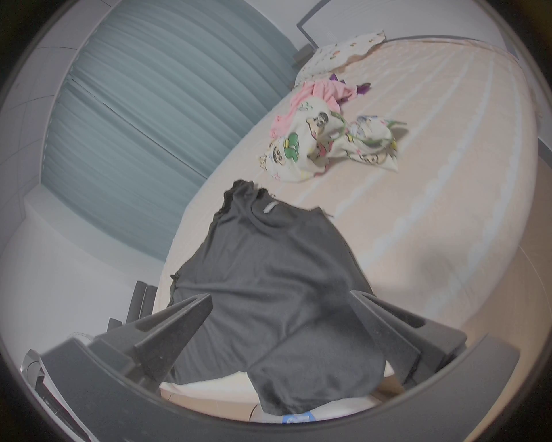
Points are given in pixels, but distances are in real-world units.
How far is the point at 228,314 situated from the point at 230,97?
1.688m

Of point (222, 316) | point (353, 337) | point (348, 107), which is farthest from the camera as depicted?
point (348, 107)

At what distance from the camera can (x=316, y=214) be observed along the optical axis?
0.661 ft

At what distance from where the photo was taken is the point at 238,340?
181mm

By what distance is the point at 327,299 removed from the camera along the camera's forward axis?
0.136m

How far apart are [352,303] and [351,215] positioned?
12.0 centimetres

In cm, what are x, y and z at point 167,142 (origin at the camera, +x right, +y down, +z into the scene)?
(-111.9, -81.5, 122.2)

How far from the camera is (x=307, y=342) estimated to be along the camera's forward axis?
0.396 ft

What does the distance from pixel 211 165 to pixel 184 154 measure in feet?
1.065

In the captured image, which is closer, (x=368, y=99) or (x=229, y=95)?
(x=368, y=99)

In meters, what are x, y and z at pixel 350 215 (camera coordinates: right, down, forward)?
(0.095, -0.008, 0.177)

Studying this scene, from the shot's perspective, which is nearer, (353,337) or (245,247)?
(353,337)

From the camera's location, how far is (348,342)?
0.099m

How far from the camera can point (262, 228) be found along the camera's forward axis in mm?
277

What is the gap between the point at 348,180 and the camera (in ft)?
0.672

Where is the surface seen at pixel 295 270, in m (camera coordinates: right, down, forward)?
(0.026, 0.062, 0.184)

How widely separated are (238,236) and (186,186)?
1.629 meters

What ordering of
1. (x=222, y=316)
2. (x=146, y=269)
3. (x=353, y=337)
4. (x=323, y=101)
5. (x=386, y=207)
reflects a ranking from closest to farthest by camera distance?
(x=353, y=337)
(x=386, y=207)
(x=323, y=101)
(x=222, y=316)
(x=146, y=269)

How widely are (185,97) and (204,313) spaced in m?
1.761

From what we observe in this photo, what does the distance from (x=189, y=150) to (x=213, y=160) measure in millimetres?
277

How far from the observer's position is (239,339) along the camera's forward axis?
0.591 ft

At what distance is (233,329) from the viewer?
0.200 meters

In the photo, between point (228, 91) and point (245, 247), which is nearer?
point (245, 247)
